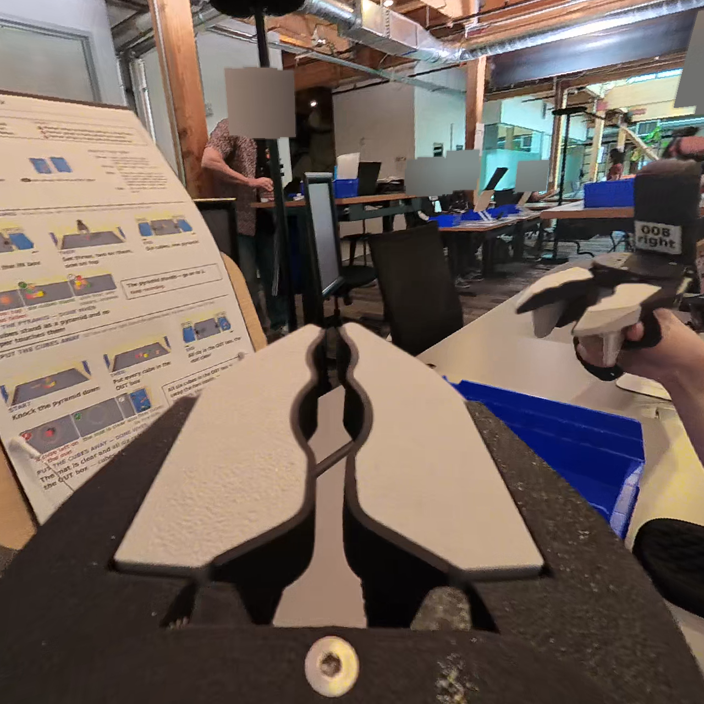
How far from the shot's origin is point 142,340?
0.46 m

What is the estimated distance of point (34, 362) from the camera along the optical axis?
383mm

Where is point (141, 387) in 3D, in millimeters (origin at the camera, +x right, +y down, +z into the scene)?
(-220, 37, 451)

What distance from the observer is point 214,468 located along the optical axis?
7.7cm

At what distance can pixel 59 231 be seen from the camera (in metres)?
0.43

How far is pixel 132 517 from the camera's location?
68 millimetres

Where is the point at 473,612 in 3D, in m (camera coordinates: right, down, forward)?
(0.016, 0.035, 0.060)

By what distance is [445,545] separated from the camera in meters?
0.07

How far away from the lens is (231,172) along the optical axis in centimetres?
274.2

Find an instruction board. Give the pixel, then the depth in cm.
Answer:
[37, 262], 40.3 cm

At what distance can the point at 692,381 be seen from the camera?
0.42 m
